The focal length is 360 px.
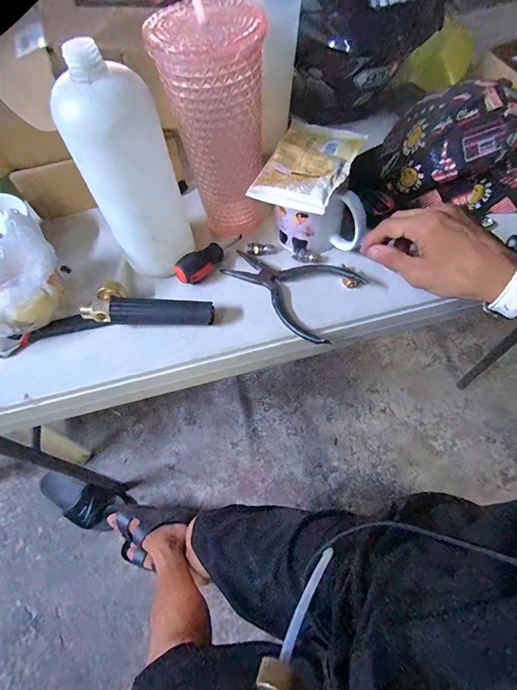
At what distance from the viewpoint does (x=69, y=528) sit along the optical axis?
0.965m

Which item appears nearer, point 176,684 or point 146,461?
point 176,684

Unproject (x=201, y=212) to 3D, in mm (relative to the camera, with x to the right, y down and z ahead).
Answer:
(-69, -162, 443)

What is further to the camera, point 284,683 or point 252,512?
point 252,512

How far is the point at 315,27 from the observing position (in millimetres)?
455

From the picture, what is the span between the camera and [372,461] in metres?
1.001

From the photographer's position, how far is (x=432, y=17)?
0.430 meters

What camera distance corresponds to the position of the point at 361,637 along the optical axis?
36.2 centimetres

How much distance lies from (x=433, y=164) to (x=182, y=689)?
70.4cm

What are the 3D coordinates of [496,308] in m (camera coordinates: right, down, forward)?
(0.199, -0.030, 0.301)

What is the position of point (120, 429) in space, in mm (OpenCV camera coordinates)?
(-402, 247, 1050)

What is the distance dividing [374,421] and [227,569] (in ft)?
2.246

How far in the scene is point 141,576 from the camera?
93.2 centimetres

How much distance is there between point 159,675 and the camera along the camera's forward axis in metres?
0.456

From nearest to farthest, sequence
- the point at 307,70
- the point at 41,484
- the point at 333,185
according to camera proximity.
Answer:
the point at 333,185
the point at 307,70
the point at 41,484

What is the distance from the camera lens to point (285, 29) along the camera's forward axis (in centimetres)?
46.8

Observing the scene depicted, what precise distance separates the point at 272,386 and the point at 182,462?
13.60 inches

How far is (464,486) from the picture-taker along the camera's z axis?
96.1 centimetres

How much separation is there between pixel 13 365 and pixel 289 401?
81.8 cm

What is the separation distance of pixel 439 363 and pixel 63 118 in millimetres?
1114

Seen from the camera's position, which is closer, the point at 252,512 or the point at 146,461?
the point at 252,512

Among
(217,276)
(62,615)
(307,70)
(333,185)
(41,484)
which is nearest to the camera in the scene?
(333,185)

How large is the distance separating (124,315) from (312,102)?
414 mm
